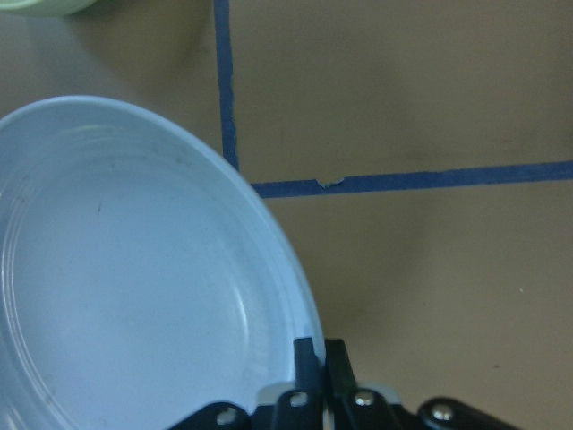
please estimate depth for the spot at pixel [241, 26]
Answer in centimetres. approximately 25.9 centimetres
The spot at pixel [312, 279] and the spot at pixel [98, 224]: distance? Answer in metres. approximately 0.127 metres
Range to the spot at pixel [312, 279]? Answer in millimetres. approximately 256 millimetres
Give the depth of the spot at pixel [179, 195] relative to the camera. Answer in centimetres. approximately 17.8 centimetres
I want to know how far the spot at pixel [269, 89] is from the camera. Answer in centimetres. approximately 25.7 centimetres
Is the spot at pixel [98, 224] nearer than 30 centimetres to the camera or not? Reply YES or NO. YES
